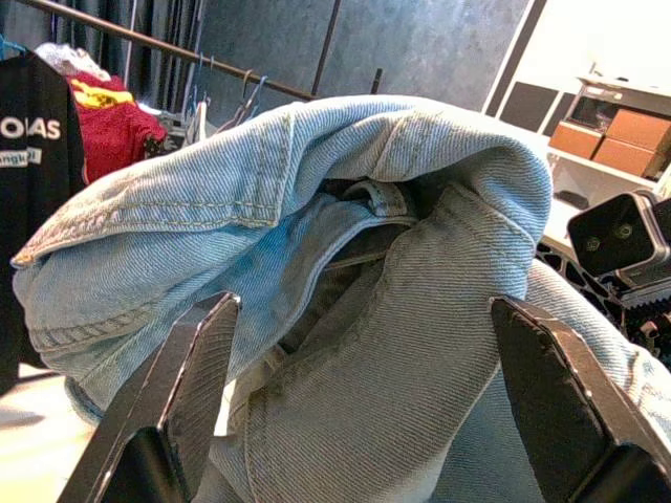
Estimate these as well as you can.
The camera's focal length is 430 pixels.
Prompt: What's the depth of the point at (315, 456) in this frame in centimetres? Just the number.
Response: 12.7

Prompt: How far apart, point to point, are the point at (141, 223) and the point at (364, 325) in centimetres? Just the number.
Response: 7.2

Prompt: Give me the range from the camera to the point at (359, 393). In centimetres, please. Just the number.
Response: 12.7

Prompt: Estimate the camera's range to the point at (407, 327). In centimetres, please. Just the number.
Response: 12.0

